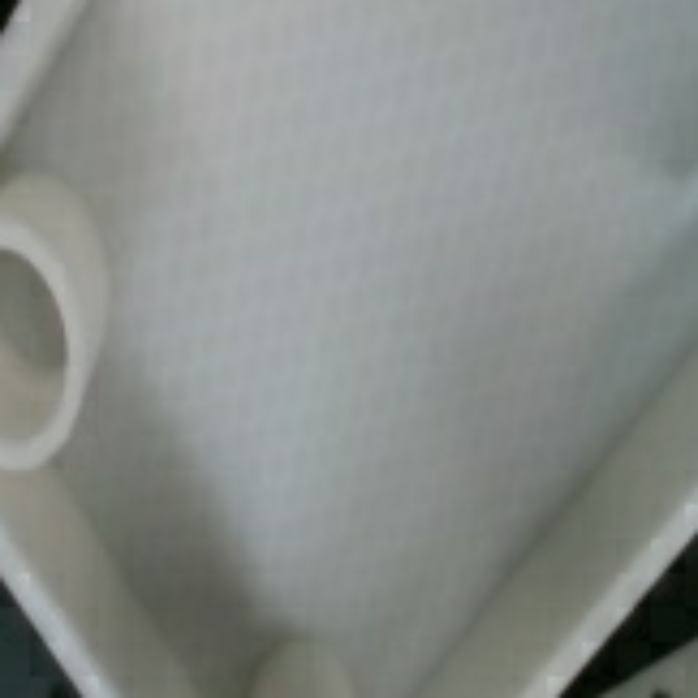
<question>how far away is the spot at <631, 131> from the camera in this shot
In inches, please.</question>
<answer>Maybe 7 inches.</answer>
<question>Where along the depth axis is the spot at <385, 92>, counting from the camera? In inches, please.</question>
<answer>7 inches from the camera.</answer>
<question>Which is nearest the camera out of the spot at <622, 674> and the spot at <445, 66>?</question>
<answer>I'd say the spot at <445, 66>.</answer>
<question>Distance from the spot at <282, 695> to the spot at <79, 389>? In inches, please.</question>
<answer>It's about 3 inches.</answer>
<question>Estimate the true distance between the spot at <631, 131> and the spot at <622, 674>. In inches, please.</question>
<answer>4 inches</answer>
<question>What's the range from the camera to the spot at <282, 695>? In inches, please.</question>
<answer>About 7 inches.</answer>
